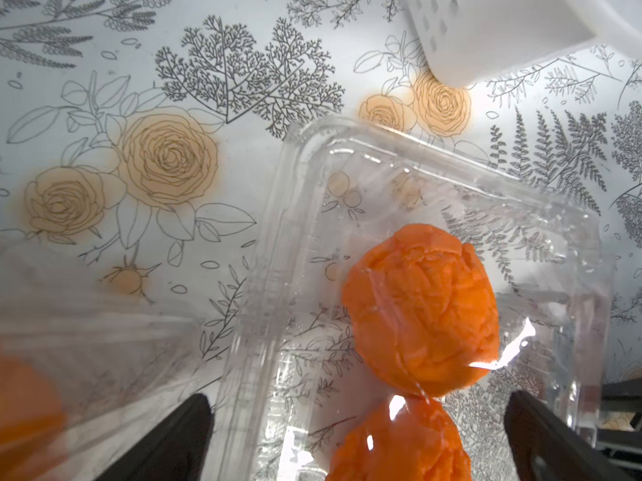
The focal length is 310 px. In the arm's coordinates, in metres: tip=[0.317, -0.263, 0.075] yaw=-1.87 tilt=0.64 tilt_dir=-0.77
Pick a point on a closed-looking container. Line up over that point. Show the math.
Closed-looking container: at (386, 175)
Where the gripper would land: (317, 354)
Error right in the image ≈ 0.036 m
Error up in the image ≈ 0.086 m
Image right, in the arm's axes = (cos(yaw), sin(yaw)) = (cos(-1.87), sin(-1.87)) = (-0.295, -0.956)
Image up, in the arm's axes = (-sin(yaw), cos(yaw)) = (0.956, -0.295)
Move = error right * image right + error up * image up = 0.036 * (-0.295, -0.956) + 0.086 * (0.956, -0.295) = (0.072, -0.060) m
New position = tip + move = (0.317, -0.263) + (0.072, -0.060) = (0.389, -0.323) m
Length of the move = sqrt(0.072^2 + (-0.060)^2) = 0.094 m
Lined up before moving (within 0.02 m)? 0.094 >= 0.02, so no
